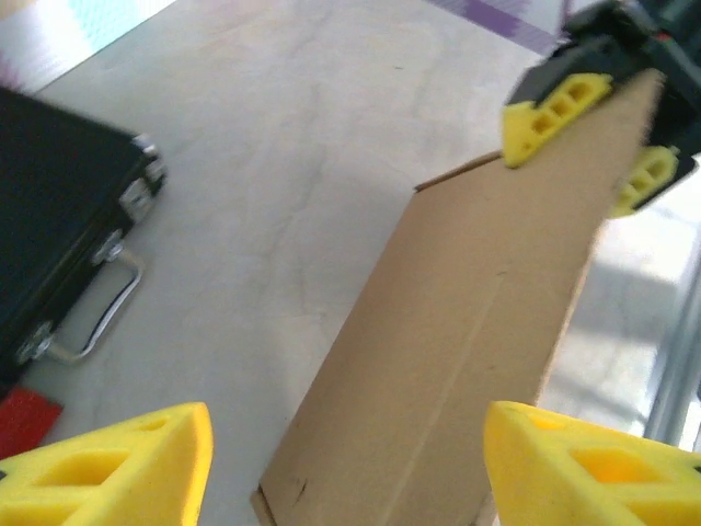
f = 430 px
If I add a logo on one half, which half keeps it off the black case @ <81, 180>, left or right?
(A) right (B) left
Answer:
A
To centre the black case @ <81, 180>, which direction would be productive to pan, right or left?
(A) left (B) right
Answer:
A
